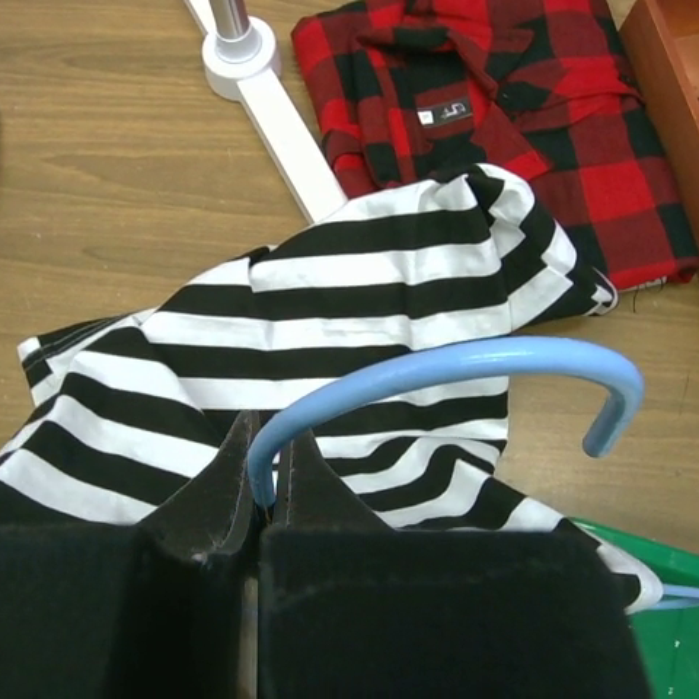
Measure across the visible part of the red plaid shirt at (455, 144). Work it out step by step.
True span ≈ 22.7 cm
Endpoints: (322, 144), (660, 144)
Span in pixels = 660 − 322 = 338 px
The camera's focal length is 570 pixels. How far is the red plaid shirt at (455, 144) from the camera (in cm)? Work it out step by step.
Depth = focal length × true span / span in pixels = 570 × 22.7 / 338 = 38.3 cm
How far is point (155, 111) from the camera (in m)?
0.45
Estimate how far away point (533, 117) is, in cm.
39.2
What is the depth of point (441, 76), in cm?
41.0
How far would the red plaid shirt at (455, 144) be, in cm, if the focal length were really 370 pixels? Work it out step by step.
Depth = focal length × true span / span in pixels = 370 × 22.7 / 338 = 24.8 cm
